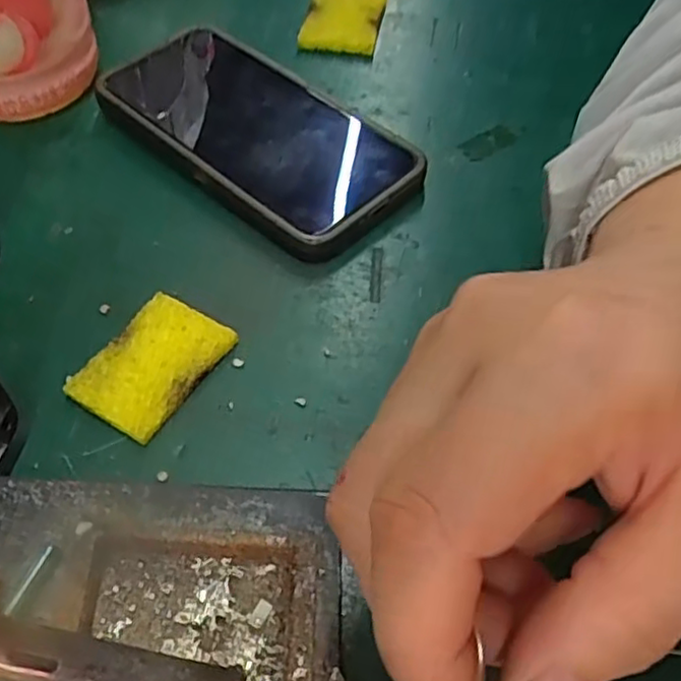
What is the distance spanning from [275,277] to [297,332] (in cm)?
2.9

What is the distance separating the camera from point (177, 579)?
20.4 centimetres

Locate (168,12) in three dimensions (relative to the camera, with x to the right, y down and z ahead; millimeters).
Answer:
(-100, -186, 401)

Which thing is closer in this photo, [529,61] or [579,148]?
[579,148]

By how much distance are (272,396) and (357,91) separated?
0.607ft

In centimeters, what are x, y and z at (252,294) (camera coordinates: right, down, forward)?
(-3.6, -1.8, 28.0)

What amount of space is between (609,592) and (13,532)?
0.169m

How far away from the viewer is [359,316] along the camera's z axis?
27.6cm

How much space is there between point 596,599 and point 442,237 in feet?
0.650

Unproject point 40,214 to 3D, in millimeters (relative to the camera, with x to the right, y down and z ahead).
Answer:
(-137, -57, 305)

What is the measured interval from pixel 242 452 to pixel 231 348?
0.142 ft

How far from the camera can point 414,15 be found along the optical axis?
1.331 feet

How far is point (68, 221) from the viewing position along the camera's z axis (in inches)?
11.83

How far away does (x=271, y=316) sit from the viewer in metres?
0.274

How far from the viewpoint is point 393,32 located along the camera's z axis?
39.5 cm

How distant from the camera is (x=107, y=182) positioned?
1.045 ft

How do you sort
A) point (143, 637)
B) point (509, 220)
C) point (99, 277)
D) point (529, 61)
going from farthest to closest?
point (529, 61)
point (509, 220)
point (99, 277)
point (143, 637)

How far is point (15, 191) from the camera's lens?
313 mm

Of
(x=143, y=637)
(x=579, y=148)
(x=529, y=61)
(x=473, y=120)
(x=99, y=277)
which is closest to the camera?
(x=143, y=637)

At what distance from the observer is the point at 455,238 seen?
303mm

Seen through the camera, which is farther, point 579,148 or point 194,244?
point 194,244

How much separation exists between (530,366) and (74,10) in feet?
1.005

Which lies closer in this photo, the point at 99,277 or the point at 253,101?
the point at 99,277
